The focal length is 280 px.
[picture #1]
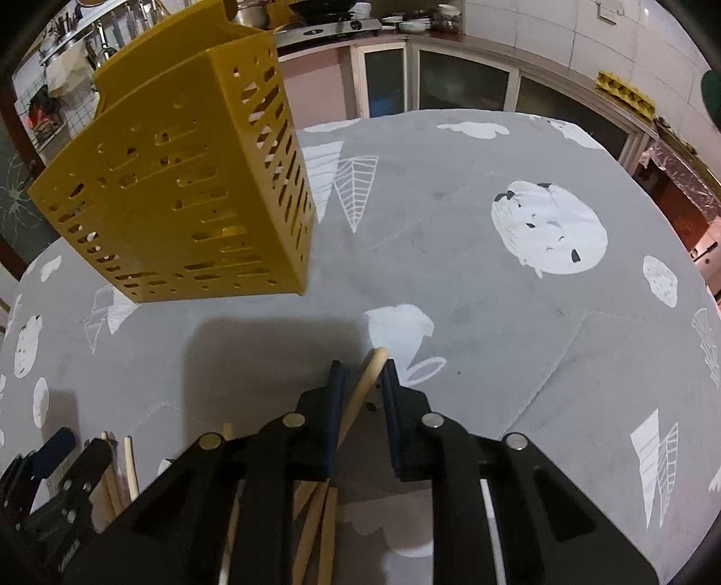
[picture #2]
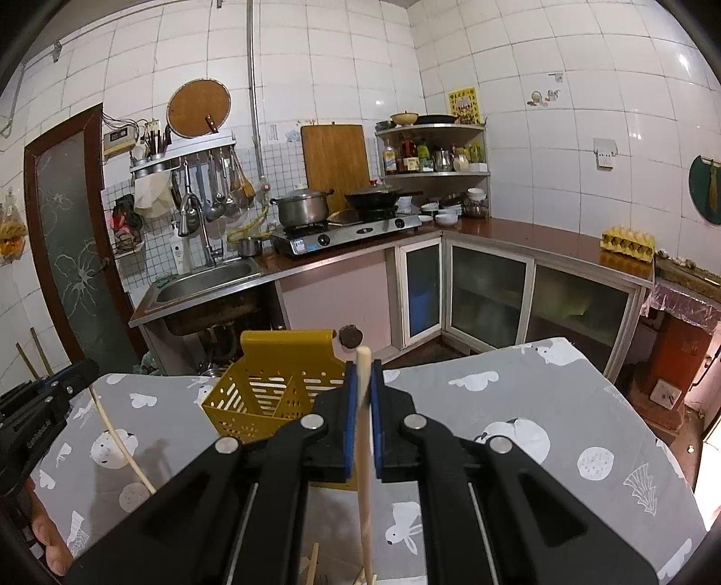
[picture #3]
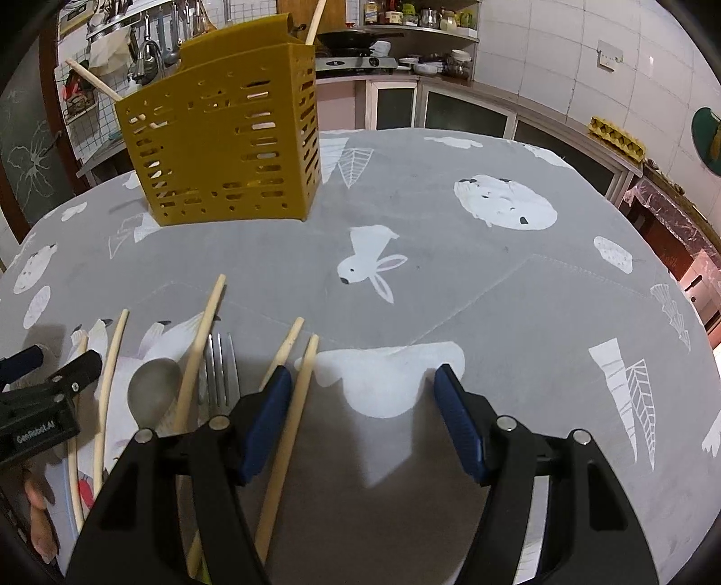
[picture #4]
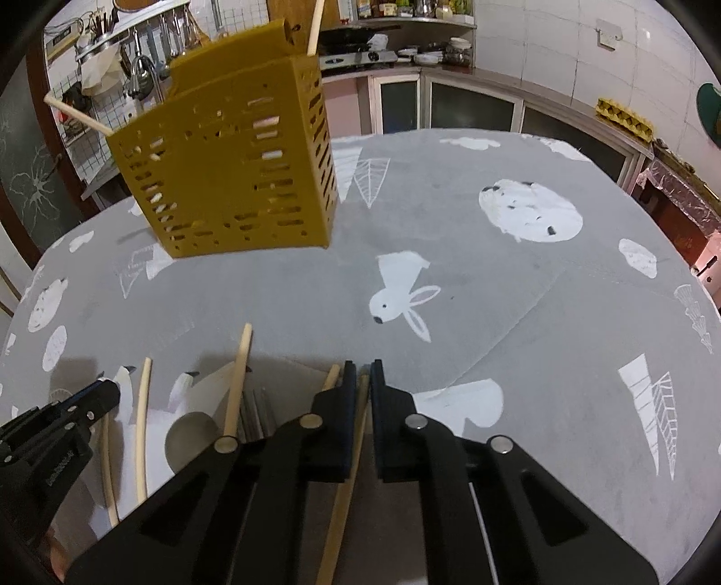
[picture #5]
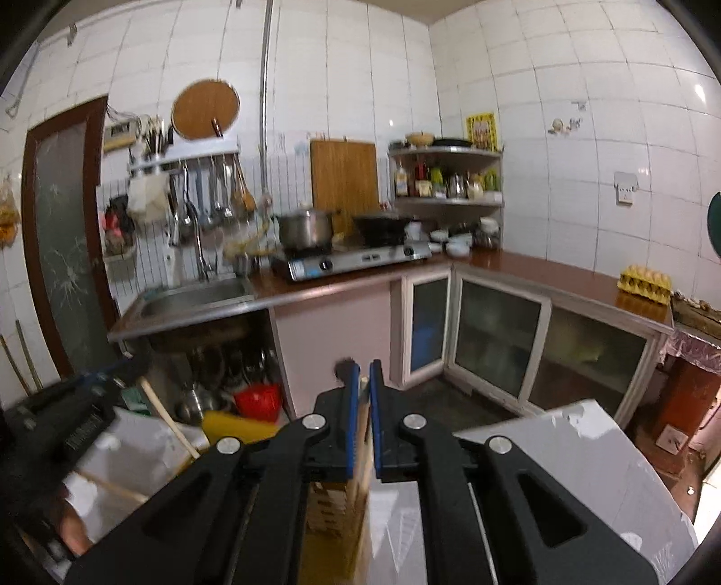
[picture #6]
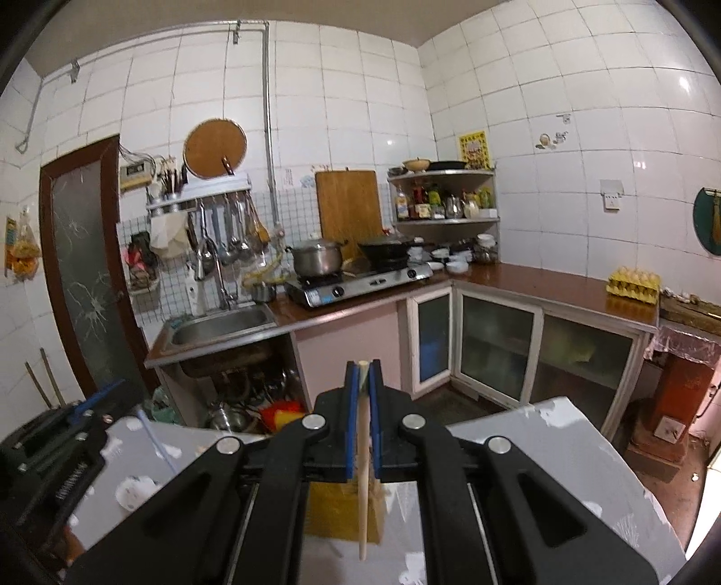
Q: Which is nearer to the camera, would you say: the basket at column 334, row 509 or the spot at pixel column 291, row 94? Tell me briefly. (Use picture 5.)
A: That would be the basket at column 334, row 509.
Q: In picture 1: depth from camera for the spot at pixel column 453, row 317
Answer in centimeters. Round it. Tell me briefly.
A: 14 cm.
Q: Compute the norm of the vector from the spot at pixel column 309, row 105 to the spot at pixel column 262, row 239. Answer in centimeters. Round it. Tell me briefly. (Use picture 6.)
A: Approximately 94 cm.
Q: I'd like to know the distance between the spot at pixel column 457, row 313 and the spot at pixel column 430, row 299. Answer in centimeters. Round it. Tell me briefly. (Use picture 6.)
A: Around 21 cm, point to point.
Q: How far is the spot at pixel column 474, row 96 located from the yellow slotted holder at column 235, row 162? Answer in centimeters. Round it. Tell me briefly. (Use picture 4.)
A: Close to 124 cm.
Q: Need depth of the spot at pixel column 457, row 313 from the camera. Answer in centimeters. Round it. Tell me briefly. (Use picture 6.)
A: About 149 cm.
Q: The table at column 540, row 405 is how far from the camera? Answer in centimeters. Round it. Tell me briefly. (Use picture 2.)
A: I'd estimate 31 cm.
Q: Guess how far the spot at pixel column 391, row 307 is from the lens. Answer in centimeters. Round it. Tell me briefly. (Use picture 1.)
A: Its depth is about 14 cm.
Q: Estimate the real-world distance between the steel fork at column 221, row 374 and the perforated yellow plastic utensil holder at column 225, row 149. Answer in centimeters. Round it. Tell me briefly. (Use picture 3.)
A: It's about 15 cm.
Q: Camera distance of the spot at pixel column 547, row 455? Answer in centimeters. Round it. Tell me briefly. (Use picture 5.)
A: Roughly 26 cm from the viewpoint.
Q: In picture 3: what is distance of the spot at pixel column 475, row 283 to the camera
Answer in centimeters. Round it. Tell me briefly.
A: Depth: 16 cm.
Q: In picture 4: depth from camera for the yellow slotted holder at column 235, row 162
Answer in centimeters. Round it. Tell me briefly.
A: It's roughly 14 cm from the lens.
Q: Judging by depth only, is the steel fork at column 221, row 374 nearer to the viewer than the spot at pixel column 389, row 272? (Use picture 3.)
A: yes
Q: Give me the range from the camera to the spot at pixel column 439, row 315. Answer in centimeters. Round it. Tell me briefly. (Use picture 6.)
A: I'd estimate 148 cm.
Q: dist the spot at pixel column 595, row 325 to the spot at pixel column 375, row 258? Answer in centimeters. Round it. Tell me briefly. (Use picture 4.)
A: That's roughly 16 cm.
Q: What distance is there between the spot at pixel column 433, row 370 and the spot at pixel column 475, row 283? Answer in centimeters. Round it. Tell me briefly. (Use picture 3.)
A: My estimate is 7 cm.
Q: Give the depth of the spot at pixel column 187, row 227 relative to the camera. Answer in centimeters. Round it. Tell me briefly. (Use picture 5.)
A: 107 cm, roughly.
